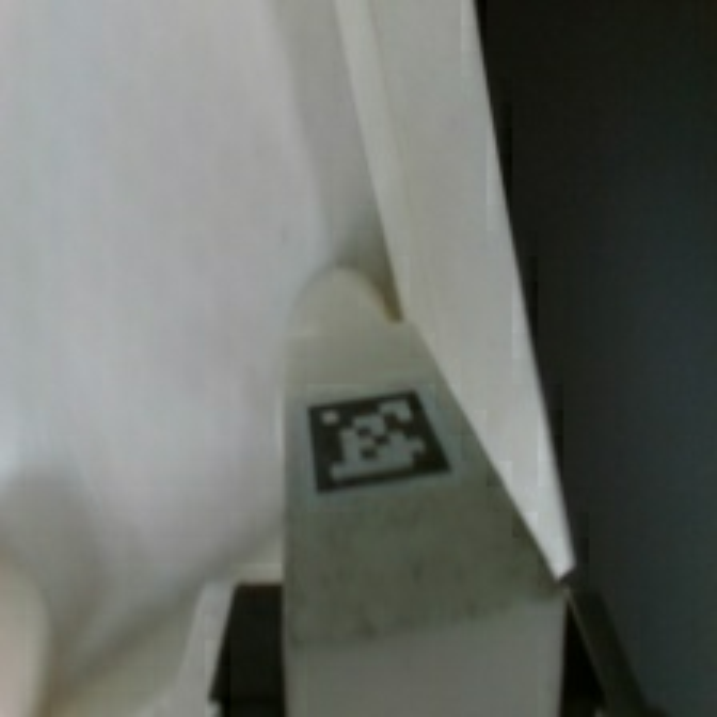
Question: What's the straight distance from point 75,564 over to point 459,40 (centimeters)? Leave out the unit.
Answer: 13.6

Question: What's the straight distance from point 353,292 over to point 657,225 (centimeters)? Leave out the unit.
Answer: 9.0

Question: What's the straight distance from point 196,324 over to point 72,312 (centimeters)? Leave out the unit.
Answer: 3.3

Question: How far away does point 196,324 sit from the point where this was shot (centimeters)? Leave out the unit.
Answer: 14.2

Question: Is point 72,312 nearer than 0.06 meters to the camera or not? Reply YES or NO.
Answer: NO

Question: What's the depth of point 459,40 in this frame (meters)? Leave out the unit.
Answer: 0.109

